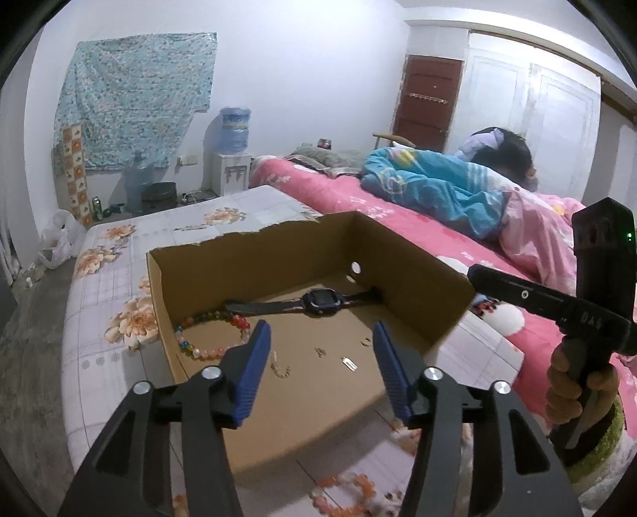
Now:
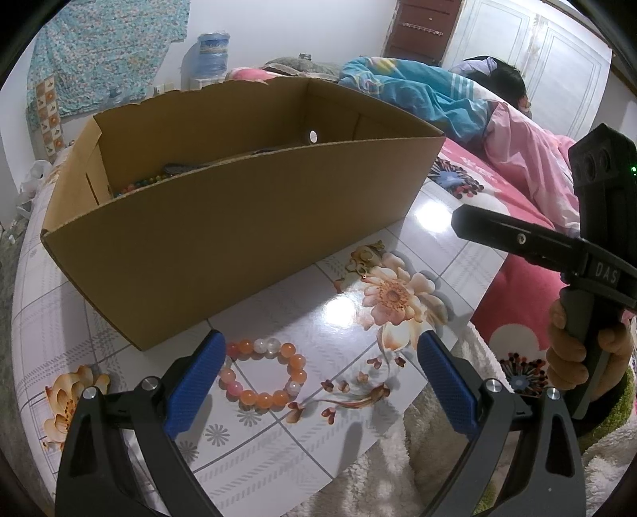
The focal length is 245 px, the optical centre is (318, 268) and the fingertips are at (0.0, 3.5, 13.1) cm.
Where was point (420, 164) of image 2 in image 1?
[456, 308]
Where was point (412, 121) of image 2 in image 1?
[453, 276]
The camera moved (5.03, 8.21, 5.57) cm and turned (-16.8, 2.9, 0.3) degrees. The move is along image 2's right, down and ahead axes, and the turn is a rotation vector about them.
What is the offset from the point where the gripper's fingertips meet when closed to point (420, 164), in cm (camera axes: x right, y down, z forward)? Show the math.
In image 1: (456, 308)
Lens distortion: too large to triangulate
Estimated depth ≈ 19.6 cm
Right of the camera ≈ 9.3 cm
Down from the camera ≈ -9.5 cm
From the fingertips = (right, down, depth) − fingertips = (9.3, -9.5, 19.6) − (0.0, 3.5, 13.1) = (9.3, -13.0, 6.5) cm
If I closed now, would that point be between the fingertips? no
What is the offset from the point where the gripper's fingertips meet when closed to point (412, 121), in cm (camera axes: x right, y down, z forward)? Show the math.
In image 1: (453, 276)
Lens distortion: too large to triangulate
Estimated depth ≈ 21.1 cm
Right of the camera ≈ 9.9 cm
Down from the camera ≈ -15.5 cm
From the fingertips = (right, down, depth) − fingertips = (9.9, -15.5, 21.1) − (0.0, 3.5, 13.1) = (9.9, -19.0, 8.0) cm
If I closed now, would that point be between the fingertips? no
